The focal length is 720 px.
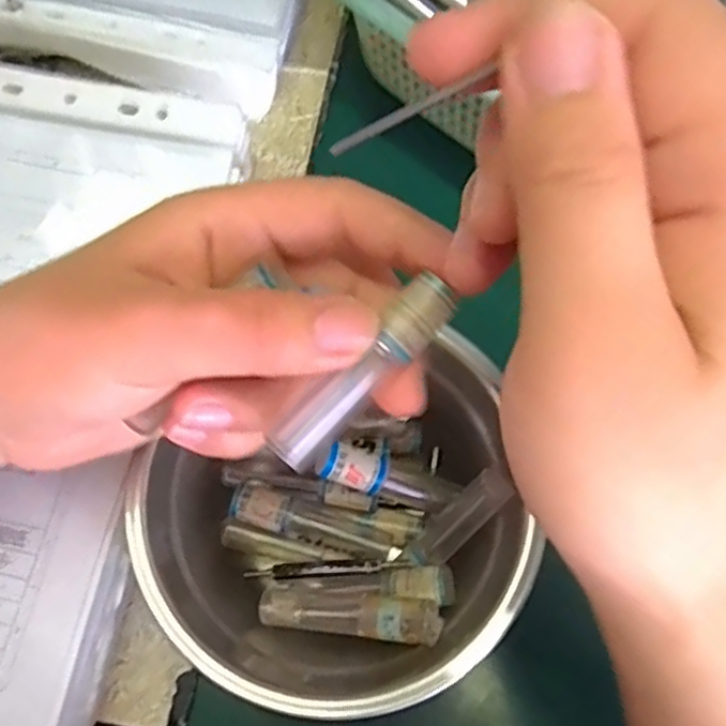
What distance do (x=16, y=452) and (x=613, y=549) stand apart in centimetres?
14.6

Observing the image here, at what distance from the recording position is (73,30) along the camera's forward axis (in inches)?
12.22

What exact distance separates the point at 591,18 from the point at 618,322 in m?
0.048

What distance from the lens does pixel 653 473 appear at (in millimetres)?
116

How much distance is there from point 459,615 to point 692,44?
0.177m

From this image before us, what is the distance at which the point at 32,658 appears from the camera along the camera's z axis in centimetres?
22.3

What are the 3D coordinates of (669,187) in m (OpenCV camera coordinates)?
(0.049, -0.028, 0.114)

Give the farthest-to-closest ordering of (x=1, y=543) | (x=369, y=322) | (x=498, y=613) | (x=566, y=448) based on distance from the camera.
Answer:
(x=1, y=543) > (x=498, y=613) > (x=369, y=322) > (x=566, y=448)

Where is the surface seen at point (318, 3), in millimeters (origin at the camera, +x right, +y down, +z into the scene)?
(-22, -175, 350)

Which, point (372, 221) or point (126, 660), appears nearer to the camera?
point (372, 221)

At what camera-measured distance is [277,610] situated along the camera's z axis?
24.1cm

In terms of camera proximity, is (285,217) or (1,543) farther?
(1,543)

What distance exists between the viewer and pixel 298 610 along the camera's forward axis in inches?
9.50

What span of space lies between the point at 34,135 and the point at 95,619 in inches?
7.48

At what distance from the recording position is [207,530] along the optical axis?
0.849 feet

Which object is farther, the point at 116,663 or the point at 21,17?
the point at 21,17

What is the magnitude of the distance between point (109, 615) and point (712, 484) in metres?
0.192

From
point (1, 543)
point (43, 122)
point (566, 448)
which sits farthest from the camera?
point (43, 122)

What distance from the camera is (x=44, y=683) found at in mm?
221

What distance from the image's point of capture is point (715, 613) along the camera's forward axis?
12.8cm

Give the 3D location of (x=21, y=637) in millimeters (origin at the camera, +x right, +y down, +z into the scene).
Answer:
(-108, 87, 226)

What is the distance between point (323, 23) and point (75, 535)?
0.857 feet

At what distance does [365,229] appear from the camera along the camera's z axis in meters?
0.179
